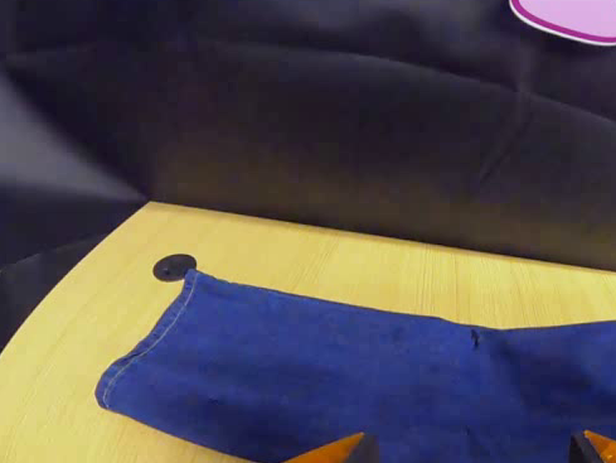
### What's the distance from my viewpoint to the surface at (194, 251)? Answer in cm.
The camera is 46.9 cm from the surface at (194, 251).

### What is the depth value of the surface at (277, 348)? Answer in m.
0.336 m from the camera.

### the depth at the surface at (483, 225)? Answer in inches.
Roughly 16.7 in from the viewpoint.

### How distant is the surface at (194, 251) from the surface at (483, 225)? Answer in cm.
Best guess: 33.9 cm.

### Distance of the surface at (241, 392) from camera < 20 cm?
no

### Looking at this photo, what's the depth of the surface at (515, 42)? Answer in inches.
The surface at (515, 42) sits about 10.6 in away.

